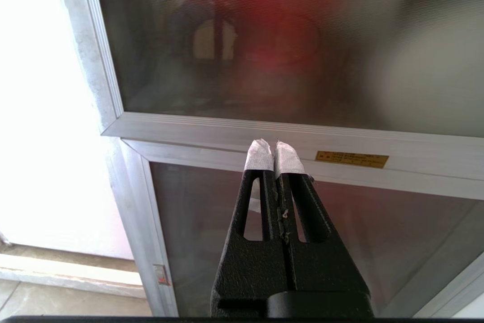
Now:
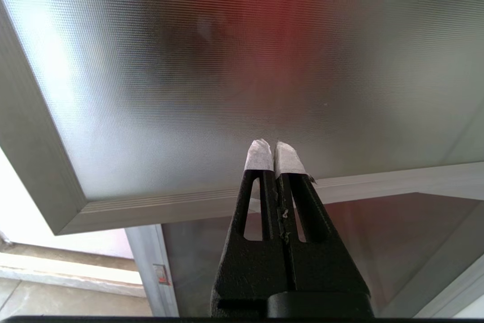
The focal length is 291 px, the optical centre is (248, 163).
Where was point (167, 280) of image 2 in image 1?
[167, 280]
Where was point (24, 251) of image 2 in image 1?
[23, 252]
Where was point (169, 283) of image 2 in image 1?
[169, 283]
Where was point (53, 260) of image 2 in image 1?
[52, 261]
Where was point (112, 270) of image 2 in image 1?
[111, 271]
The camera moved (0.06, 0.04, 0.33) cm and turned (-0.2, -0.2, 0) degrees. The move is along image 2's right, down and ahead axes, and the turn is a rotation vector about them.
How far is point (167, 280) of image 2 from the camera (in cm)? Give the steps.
Match in image 1: (167, 280)
Lens distortion: small
Without the rotation = (167, 280) rotated by (0.2, 0.2, 0) degrees = (168, 279)
Disparity in x = 168 - 167 = 1 px, too small to triangulate
Depth by eye ~ 66.5 cm
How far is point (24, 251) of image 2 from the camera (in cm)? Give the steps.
Match in image 1: (23, 252)
Lens distortion: small
Without the rotation = (23, 252) rotated by (0.2, 0.2, 0) degrees = (25, 251)
Disparity in x = 25 - 24 = 1 px, too small to triangulate
Depth by eye ~ 107.0 cm
